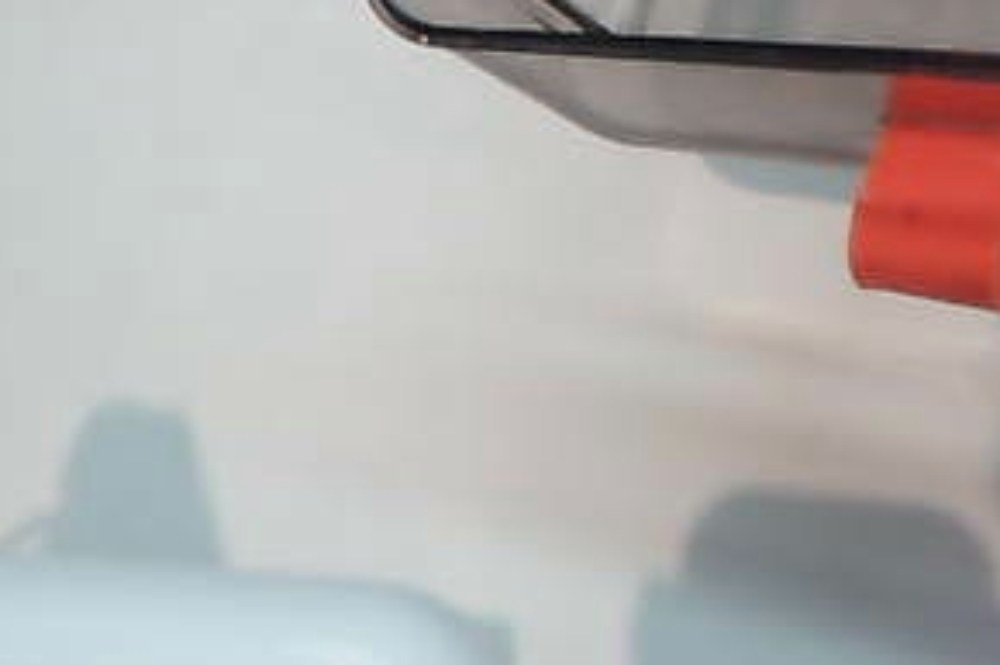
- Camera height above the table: 8.5 inches
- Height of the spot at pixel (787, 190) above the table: 0.0 inches
